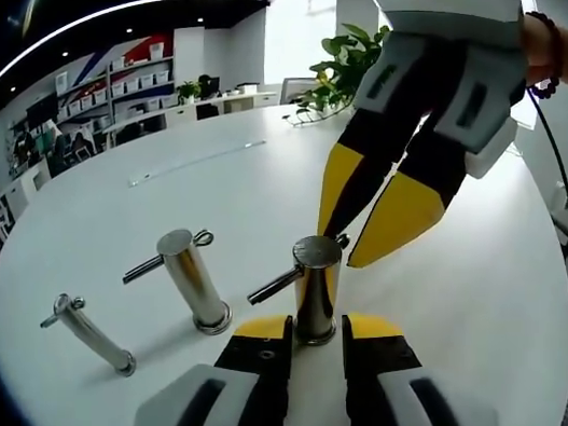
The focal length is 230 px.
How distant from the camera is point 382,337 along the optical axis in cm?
7.6

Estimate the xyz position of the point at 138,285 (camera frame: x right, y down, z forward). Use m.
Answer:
(-0.124, 0.058, 0.156)

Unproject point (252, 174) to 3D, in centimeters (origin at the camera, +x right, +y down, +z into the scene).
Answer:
(-4.6, -5.7, 33.0)

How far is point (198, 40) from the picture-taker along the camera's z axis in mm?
3897

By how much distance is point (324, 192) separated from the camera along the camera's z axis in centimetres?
11.3

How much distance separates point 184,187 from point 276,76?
4071 millimetres

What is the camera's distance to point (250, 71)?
409.5 centimetres

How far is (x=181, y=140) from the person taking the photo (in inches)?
22.95

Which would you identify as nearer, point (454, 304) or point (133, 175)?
point (454, 304)

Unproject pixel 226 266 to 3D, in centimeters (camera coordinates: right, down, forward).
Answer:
(-4.6, 4.2, 17.4)

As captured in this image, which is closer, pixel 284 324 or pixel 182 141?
pixel 284 324

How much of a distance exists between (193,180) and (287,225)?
189 mm

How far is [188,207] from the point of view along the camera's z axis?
25.8cm

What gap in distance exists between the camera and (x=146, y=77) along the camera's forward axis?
355.4 centimetres

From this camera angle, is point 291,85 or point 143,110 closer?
point 291,85

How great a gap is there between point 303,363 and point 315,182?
8.90 inches

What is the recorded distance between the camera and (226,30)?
4.13m

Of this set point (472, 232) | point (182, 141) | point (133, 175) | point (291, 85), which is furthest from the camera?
point (291, 85)

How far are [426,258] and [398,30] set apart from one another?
17.4cm

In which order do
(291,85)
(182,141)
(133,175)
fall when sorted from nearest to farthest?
(133,175), (182,141), (291,85)

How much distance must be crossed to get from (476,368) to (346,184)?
0.460 feet

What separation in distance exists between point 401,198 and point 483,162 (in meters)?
0.04

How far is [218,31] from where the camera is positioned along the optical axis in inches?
158.89
